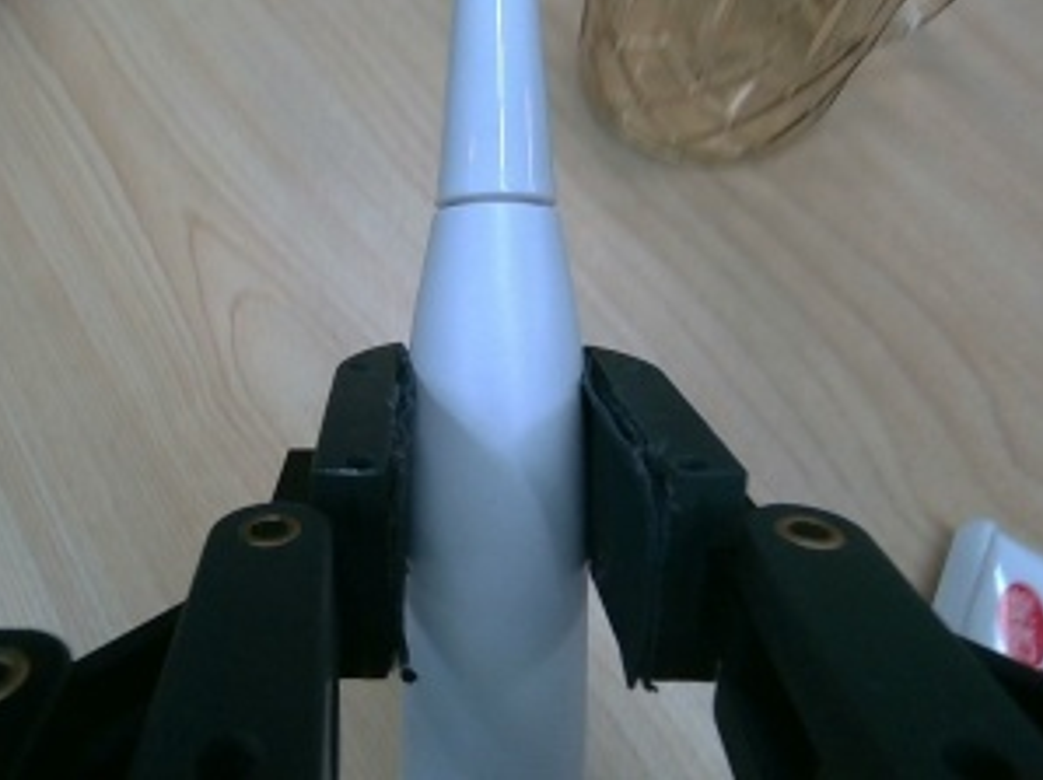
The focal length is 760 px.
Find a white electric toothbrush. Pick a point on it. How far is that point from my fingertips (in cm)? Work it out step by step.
Where the fingertips would meet: pixel (485, 404), depth ≈ 11.2 cm
White electric toothbrush: pixel (495, 554), depth ≈ 9.3 cm
Ahead = object depth - fingertip depth = 9.3 - 11.2 = -1.9 cm
Right of the fingertips ≈ 0.0 cm
Down from the fingertips ≈ 1.7 cm
Straight-line distance = sqrt(ahead^2 + right^2 + down^2) = sqrt((-1.9)^2 + 0.0^2 + 1.7^2) = 2.5 cm
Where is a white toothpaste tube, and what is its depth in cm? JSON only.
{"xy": [1016, 599], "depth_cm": 14.8}
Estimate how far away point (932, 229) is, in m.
0.19
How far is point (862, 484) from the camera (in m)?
0.17
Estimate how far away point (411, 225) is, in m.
0.21
